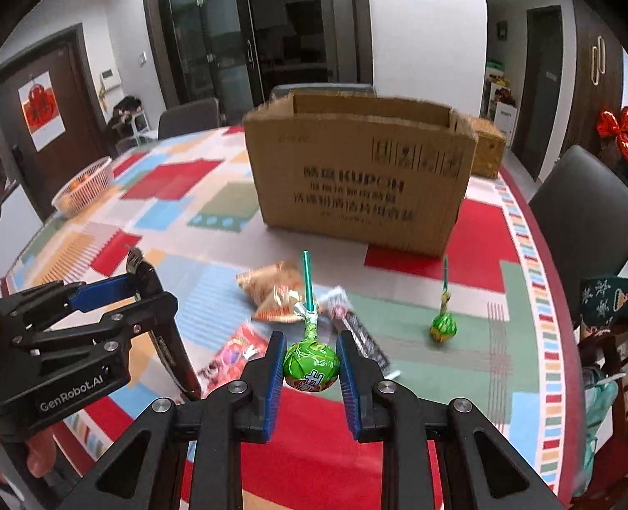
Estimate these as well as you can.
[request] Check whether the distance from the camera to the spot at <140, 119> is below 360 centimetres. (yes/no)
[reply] yes
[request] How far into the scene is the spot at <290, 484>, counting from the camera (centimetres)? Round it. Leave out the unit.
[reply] 13
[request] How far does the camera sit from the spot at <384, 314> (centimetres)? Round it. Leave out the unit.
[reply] 23
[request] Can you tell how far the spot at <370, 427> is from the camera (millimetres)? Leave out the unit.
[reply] 59
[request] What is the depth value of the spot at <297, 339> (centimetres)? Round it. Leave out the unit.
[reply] 22
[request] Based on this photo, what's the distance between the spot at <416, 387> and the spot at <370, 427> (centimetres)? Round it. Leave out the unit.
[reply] 15
